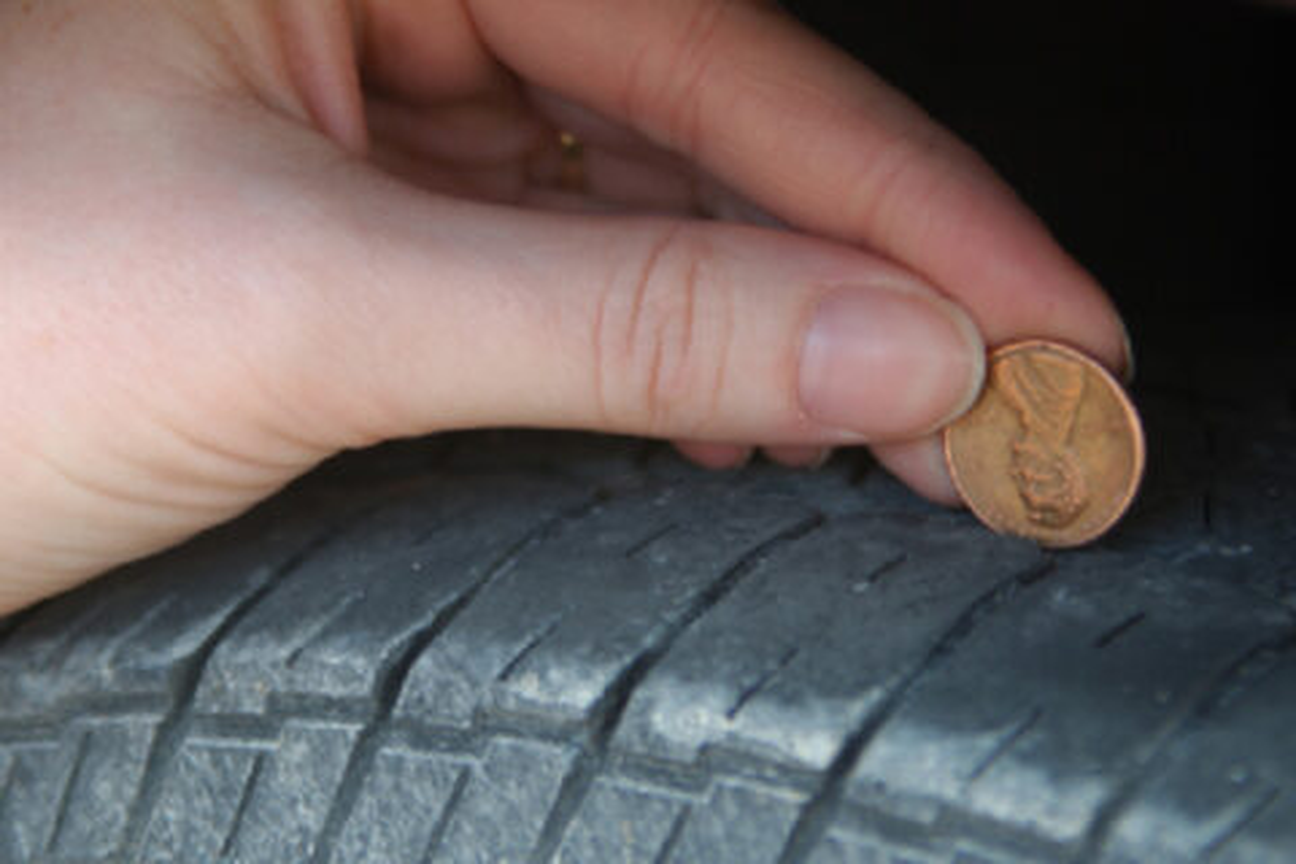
> Hey, how wide's the coin held between fingers located at (1048, 446)? Round it.
0.02 metres wide.
> Depth reading at the coin held between fingers located at (1048, 446)? Round it.
Looks like 0.20 metres.
